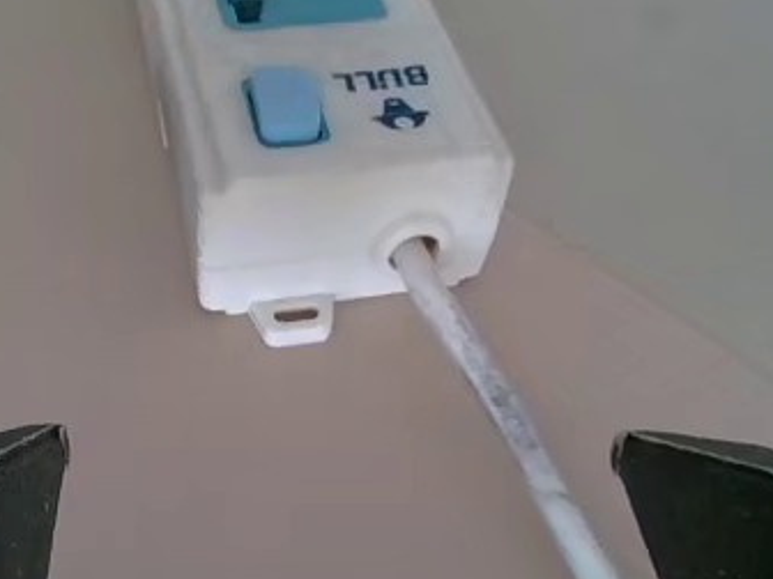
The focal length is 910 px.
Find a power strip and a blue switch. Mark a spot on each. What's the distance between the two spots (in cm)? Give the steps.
Power strip: pixel (330, 129), depth ~ 17.0 cm
Blue switch: pixel (284, 95), depth ~ 16.8 cm
Gap in the image plane ~ 1.1 cm
Depth gap = 17.0 - 16.8 = 0.2 cm
Total distance = sqrt(gap in the image plane**2 + depth gap**2) = sqrt(1.1**2 + 0.2**2) = 1.1 cm
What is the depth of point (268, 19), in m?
0.187
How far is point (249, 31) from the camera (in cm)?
18.4
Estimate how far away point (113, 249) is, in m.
0.224
